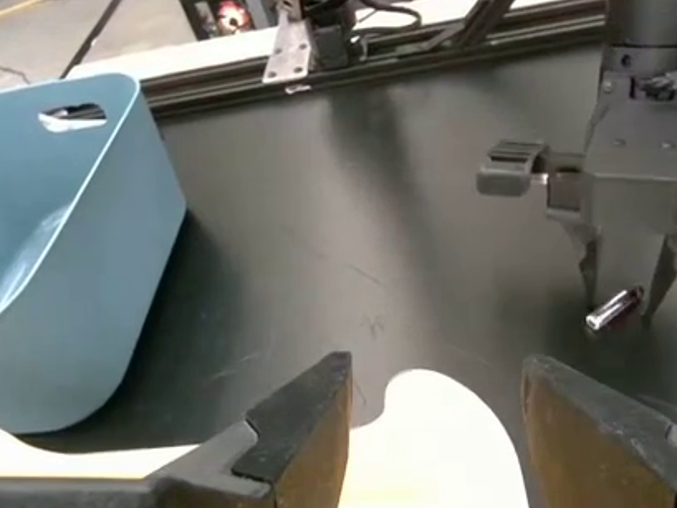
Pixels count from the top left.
<question>How much farther forward along the gripper's axis is the blue bin @ 0,318 than the fingertips in millimetres?</question>
<answer>roughly 157 millimeters</answer>
<question>right shift needed to reach the blue bin @ 0,318? Answer yes or no.</question>
<answer>no</answer>
